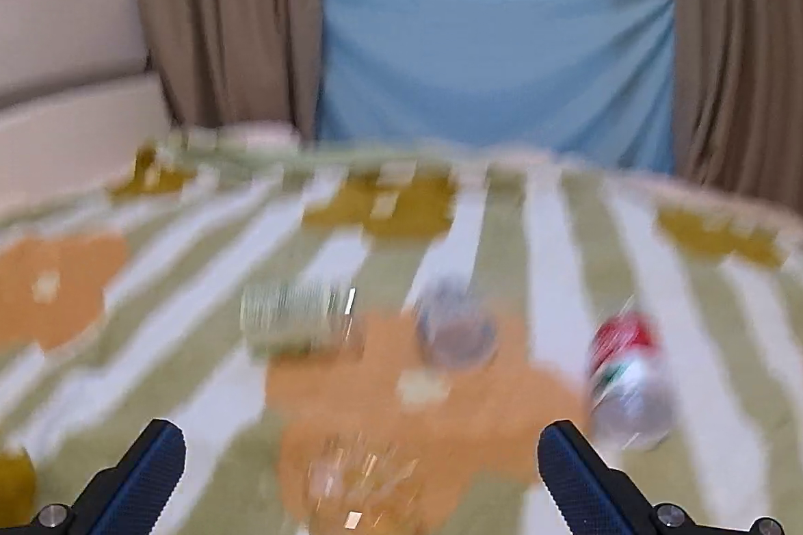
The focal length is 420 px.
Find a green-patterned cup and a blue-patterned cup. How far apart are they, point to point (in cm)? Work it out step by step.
Green-patterned cup: pixel (297, 319), depth ≈ 36.4 cm
Blue-patterned cup: pixel (457, 327), depth ≈ 34.0 cm
Offset across the image ≈ 13.4 cm
Depth offset = 36.4 − 34.0 = 2.4 cm
Straight-line distance = √(offset across the image² + depth offset²) = √(13.4² + 2.4²) = 13.6 cm
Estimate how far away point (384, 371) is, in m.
0.362
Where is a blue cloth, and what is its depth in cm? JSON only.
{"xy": [496, 55], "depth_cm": 97.4}
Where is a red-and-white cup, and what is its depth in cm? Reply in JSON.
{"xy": [624, 370], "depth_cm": 25.2}
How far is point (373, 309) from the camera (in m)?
0.447
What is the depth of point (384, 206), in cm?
67.2
